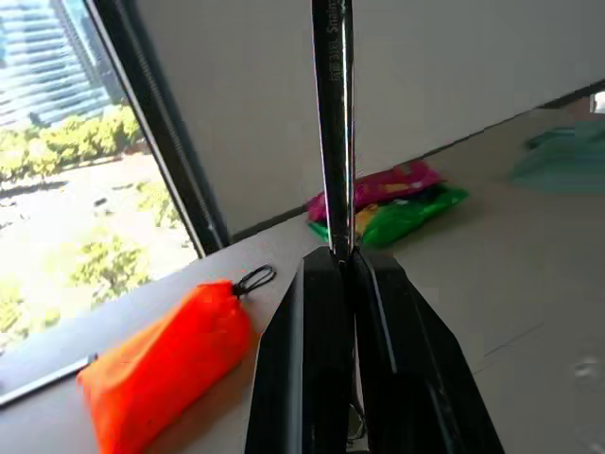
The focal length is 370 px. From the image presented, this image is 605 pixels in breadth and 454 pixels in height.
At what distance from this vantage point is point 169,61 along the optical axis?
0.605m

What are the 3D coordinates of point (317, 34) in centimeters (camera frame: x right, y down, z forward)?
(0.3, -4.1, 7.7)

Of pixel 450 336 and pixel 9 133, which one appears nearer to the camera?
pixel 450 336

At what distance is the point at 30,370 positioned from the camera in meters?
0.460

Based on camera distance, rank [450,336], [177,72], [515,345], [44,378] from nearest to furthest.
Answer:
[450,336] → [515,345] → [44,378] → [177,72]

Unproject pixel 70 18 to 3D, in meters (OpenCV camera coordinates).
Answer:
(-0.464, -0.427, 0.734)

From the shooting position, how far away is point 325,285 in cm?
7.4

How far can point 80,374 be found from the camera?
38.1cm

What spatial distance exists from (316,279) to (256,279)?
425mm

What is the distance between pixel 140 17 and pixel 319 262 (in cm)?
67.1

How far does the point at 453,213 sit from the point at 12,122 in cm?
95.7

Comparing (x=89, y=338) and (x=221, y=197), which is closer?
(x=89, y=338)

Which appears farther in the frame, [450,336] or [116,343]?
[116,343]

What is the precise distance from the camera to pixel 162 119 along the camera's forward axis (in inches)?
28.77

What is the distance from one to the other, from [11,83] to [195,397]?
0.845m

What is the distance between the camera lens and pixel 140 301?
20.97 inches

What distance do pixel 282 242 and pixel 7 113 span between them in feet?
2.439

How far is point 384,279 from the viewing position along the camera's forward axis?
0.076 meters

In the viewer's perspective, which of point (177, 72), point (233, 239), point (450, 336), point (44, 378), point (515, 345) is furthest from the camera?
point (233, 239)

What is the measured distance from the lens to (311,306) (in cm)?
6.8

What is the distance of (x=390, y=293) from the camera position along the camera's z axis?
0.072 m

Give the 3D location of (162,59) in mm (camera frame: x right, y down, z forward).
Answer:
(-228, -281, 601)
